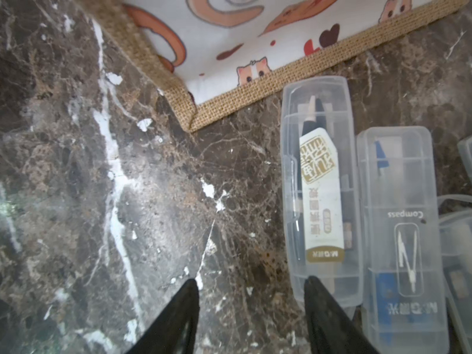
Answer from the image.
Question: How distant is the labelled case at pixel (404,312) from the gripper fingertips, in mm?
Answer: 94

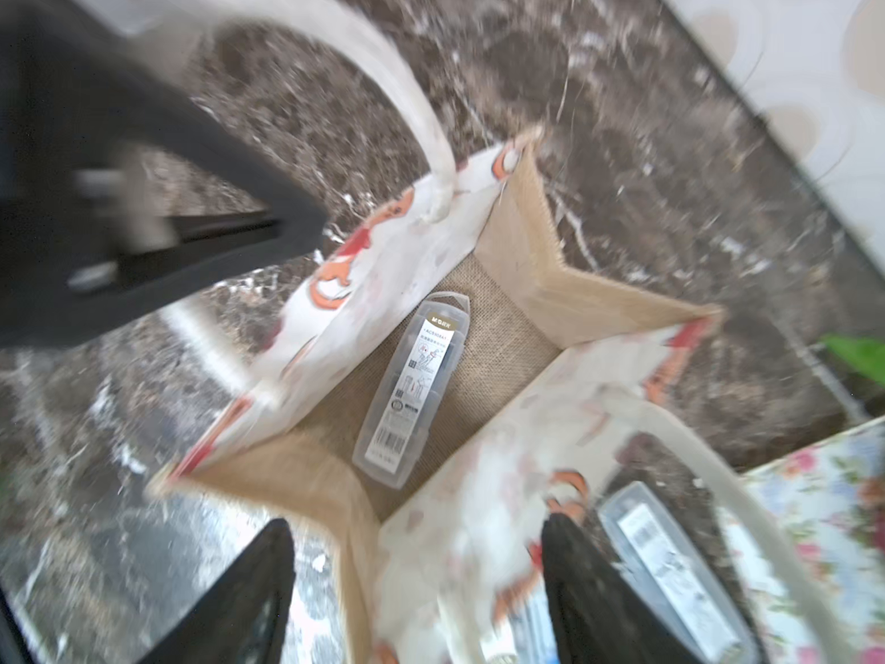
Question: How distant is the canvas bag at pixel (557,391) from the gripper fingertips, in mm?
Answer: 179

